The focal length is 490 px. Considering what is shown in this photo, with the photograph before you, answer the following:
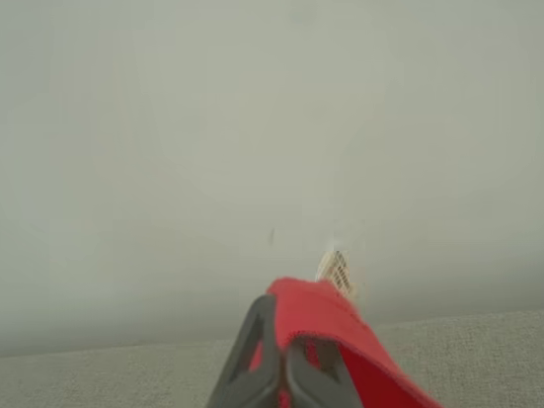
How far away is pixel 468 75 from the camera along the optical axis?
1.070ft

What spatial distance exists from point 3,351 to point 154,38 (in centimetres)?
45.7

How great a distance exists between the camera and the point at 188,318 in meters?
0.502

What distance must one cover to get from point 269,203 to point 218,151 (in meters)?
0.057

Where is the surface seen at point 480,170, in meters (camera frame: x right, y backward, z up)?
(0.153, -0.357, 0.025)

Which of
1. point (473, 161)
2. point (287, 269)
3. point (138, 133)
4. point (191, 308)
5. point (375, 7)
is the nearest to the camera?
point (375, 7)

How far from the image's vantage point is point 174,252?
45.6cm

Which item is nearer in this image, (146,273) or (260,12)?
(260,12)

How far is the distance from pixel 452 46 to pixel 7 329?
552 millimetres

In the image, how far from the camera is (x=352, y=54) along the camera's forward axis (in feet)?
1.099

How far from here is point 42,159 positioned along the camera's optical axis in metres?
0.426

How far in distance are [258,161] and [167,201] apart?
3.60 inches

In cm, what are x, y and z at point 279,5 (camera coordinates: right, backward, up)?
(0.6, -32.8, 12.1)

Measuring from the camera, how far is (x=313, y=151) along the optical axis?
1.234 ft

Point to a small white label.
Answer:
(337, 272)

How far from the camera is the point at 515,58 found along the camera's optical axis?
1.033 ft

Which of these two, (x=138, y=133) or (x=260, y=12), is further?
(x=138, y=133)

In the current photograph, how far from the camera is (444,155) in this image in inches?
14.05
